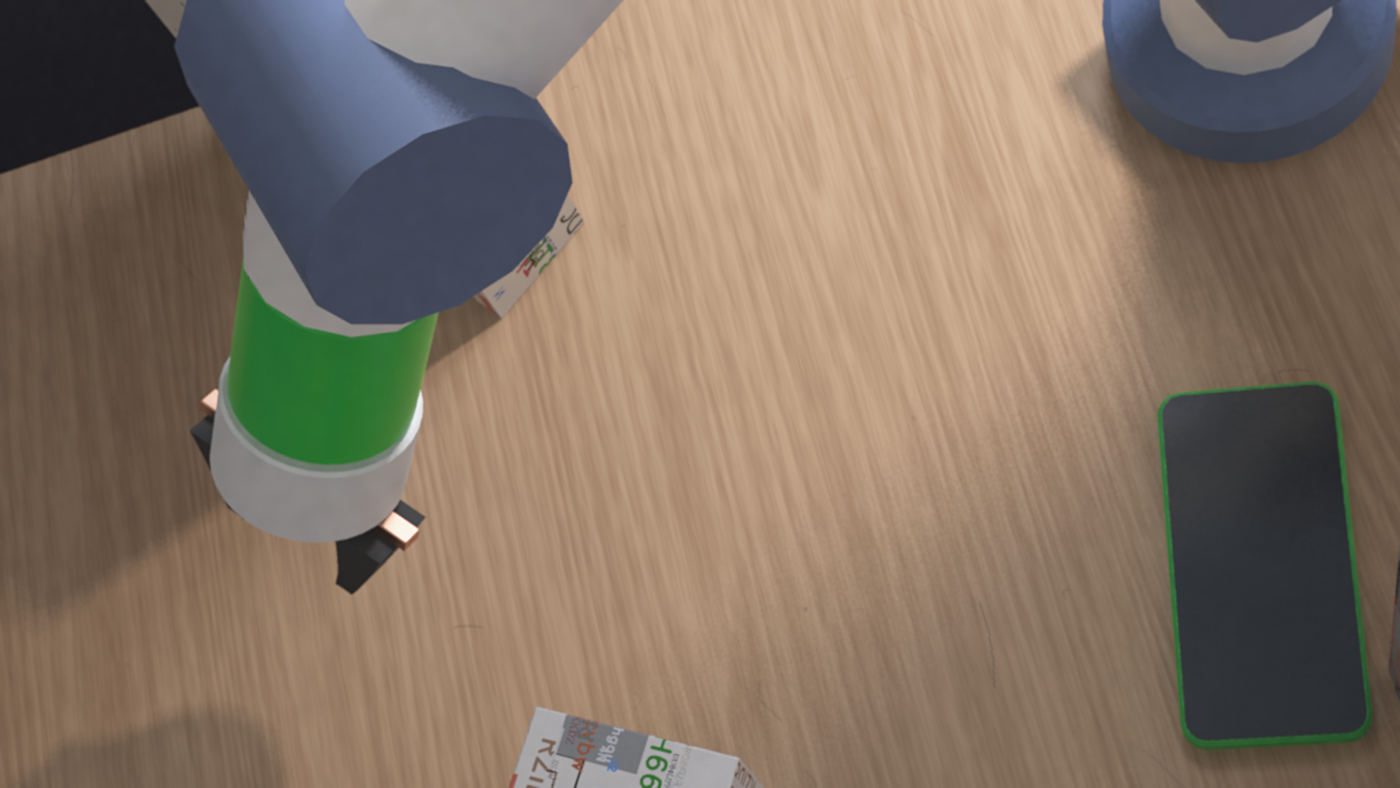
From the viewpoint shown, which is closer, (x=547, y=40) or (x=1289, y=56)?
(x=547, y=40)

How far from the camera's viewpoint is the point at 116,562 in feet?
3.552

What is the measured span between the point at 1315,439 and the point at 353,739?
0.423 metres

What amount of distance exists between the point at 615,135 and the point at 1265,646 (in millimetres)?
385

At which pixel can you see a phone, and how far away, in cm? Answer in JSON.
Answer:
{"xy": [1262, 568], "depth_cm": 94.9}

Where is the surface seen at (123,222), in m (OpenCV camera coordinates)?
(-0.281, -0.083, 1.157)

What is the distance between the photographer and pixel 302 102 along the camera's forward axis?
2.402 ft

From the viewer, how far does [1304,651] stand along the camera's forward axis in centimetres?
93.2

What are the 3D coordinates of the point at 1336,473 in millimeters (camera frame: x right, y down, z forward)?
(256, 32, 957)

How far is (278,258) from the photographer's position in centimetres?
79.1

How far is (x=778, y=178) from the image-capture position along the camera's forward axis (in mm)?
1081

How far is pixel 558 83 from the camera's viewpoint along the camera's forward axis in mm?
1130

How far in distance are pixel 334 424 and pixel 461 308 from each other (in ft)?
0.829

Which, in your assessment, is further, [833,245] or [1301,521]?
[833,245]

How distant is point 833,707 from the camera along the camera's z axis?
97.6 centimetres

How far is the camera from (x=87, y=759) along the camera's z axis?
1.046 meters

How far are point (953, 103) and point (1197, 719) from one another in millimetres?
307

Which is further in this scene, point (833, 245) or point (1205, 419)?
point (833, 245)
